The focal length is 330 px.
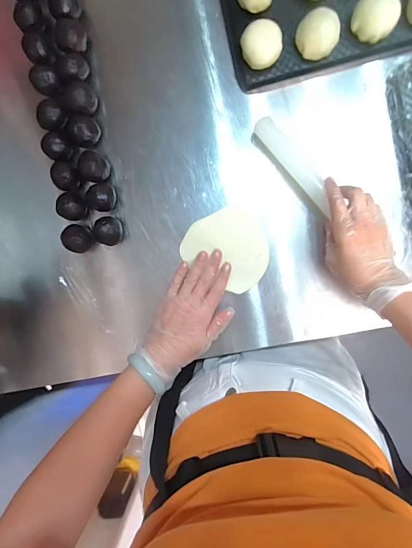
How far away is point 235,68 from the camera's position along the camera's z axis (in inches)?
17.20

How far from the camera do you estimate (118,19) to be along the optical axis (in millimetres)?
472

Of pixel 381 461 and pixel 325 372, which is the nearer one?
pixel 381 461

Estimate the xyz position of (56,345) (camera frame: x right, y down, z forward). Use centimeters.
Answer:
(-36.4, 17.4, 80.5)

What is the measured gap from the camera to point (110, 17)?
474mm

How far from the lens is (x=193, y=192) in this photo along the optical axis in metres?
0.458

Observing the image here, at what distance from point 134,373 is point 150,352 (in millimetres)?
31

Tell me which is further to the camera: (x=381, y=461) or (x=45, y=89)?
(x=45, y=89)

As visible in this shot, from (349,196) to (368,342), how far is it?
342mm

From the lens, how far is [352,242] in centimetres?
37.0

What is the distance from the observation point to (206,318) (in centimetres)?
43.0

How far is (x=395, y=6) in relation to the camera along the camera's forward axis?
383 mm

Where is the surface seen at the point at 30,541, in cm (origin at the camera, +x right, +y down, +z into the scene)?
(-13.8, 21.1, 26.0)

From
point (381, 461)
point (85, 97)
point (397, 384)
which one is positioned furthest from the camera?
point (397, 384)

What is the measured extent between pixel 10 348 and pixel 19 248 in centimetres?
22.1

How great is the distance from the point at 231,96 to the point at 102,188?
0.212 m

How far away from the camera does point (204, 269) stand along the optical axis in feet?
1.414

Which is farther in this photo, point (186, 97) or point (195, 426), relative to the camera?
point (186, 97)

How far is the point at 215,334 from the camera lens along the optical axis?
0.436 meters

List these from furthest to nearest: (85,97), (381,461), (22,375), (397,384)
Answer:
(22,375) → (397,384) → (85,97) → (381,461)

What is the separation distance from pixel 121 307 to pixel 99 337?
106mm

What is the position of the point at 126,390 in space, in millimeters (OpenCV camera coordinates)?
(-91, 135, 380)

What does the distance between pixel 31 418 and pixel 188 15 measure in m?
0.761
